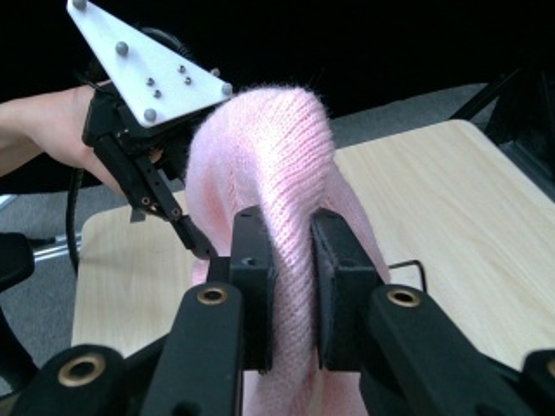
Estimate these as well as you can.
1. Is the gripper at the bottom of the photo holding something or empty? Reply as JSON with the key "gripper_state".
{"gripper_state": "holding something"}
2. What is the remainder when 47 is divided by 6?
The remainder is 5, because 6 times 7 is 42 and 47 minus 42 is 5.
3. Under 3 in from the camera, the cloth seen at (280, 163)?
No.
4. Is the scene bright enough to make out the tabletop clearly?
Yes, the tabletop is well lit and easy to see.
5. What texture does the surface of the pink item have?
Ribbed, fuzzy knit
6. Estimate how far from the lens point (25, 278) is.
~17.4 in.
